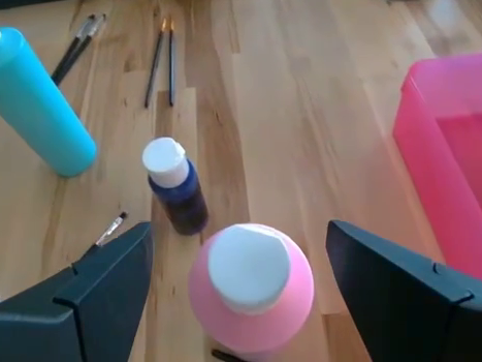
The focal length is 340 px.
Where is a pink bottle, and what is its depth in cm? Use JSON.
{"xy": [251, 284], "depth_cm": 10.6}
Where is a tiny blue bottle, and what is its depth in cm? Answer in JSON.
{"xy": [174, 185], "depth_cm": 22.1}
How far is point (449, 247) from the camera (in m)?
0.246
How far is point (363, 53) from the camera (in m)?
0.377
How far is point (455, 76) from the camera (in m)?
0.277
